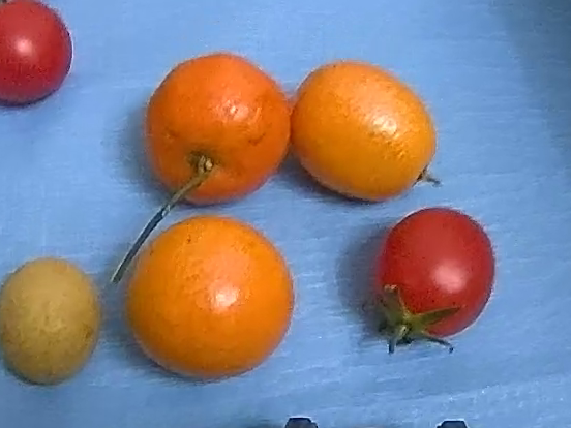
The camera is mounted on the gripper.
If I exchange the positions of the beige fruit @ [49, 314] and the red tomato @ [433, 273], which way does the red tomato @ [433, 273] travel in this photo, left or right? left
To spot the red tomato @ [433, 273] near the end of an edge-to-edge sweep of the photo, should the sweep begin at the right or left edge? left
